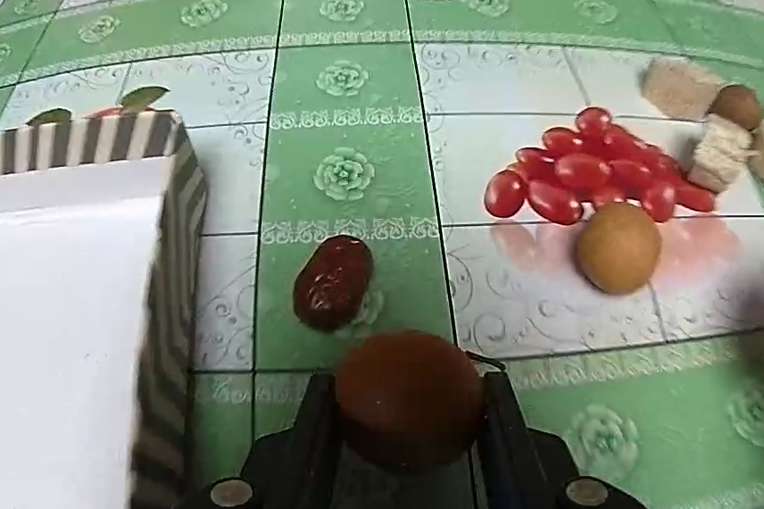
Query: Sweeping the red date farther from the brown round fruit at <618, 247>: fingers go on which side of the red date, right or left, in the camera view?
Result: right
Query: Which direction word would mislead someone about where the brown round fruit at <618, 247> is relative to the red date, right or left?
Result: left
